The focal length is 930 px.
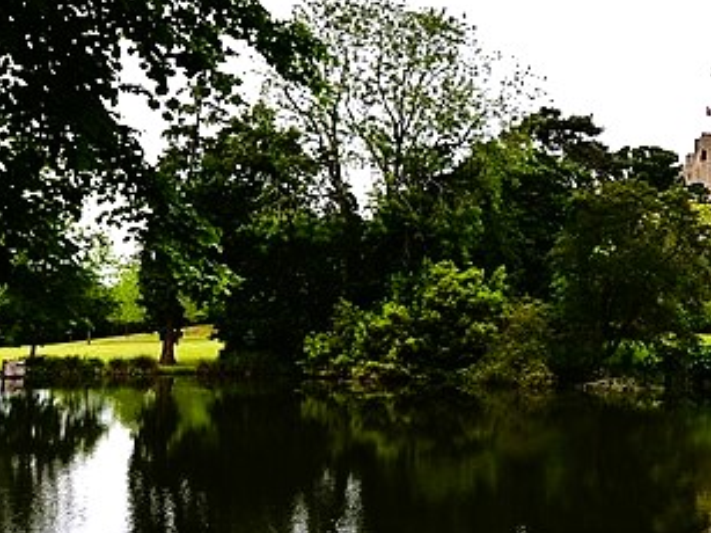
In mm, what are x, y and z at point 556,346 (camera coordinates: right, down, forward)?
(8551, 3384, 38714)

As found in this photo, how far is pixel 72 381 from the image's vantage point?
43542mm

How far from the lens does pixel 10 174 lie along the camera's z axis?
643cm

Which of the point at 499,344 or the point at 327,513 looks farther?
the point at 499,344

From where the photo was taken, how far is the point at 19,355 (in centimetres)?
5389

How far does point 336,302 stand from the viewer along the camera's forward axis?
4540 cm

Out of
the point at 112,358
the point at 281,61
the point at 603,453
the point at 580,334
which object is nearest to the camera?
the point at 281,61

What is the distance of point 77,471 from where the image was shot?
17954mm

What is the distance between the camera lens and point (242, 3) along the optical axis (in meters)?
7.47

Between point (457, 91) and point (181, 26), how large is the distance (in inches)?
1314

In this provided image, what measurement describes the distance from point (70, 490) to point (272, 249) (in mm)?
30639

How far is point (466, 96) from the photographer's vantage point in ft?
130

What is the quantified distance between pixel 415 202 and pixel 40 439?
22.8 m

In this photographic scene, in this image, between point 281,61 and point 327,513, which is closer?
point 281,61

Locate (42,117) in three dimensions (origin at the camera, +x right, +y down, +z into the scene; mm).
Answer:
(-1979, -946, 6447)

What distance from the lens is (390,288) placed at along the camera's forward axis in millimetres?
42720

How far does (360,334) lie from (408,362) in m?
2.54

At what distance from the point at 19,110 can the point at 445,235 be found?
3647 cm

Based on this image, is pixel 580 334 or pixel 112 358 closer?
pixel 580 334

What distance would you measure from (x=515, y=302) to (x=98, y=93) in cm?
3611

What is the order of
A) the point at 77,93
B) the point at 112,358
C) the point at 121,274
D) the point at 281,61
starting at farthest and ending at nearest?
the point at 121,274 > the point at 112,358 > the point at 281,61 > the point at 77,93

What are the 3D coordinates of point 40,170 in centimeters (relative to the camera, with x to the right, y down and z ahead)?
(-216, -65, 697)

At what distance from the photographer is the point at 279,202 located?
41.2 m
